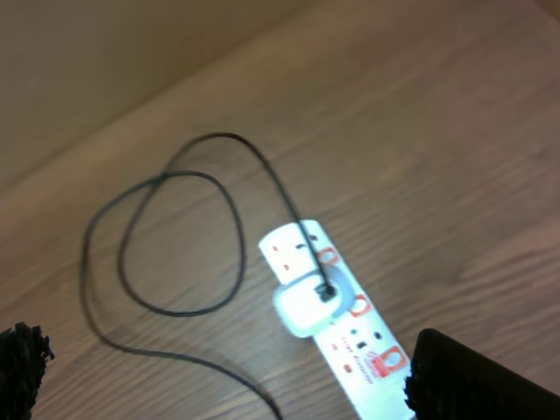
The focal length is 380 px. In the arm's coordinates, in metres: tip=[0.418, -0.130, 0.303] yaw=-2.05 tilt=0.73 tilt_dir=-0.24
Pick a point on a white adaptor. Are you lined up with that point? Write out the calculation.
White adaptor: pixel (340, 320)
Spot straight below the gripper: (292, 326)
Error right in the picture ≈ 0.044 m
Error up in the picture ≈ 0.005 m
Picture right, in the arm's axes = (cos(yaw), sin(yaw)) = (cos(-2.05), sin(-2.05)) = (-0.461, -0.887)
Picture up, in the arm's axes = (-sin(yaw), cos(yaw)) = (0.887, -0.461)
Move = error right × picture right + error up × picture up = 0.044 × (-0.461, -0.887) + 0.005 × (0.887, -0.461) = (-0.016, -0.041) m
Goal = tip + move = (0.418, -0.130) + (-0.016, -0.041) = (0.402, -0.171) m
Length of the move = √((-0.016)² + (-0.041)²) = 0.044 m
Lined up (within 0.02 m)? 0.044 ≥ 0.02, so no
